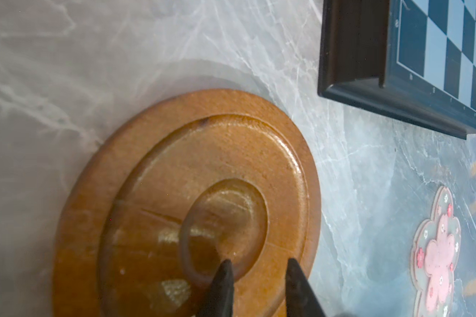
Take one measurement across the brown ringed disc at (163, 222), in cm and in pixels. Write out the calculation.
True size ≈ 11.0 cm
Opposite edges: (59, 222), (320, 222)
Size in pixels = 320 - 59 = 261 px
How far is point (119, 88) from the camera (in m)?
0.079
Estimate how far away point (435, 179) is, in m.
0.263
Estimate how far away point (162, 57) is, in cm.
8.7
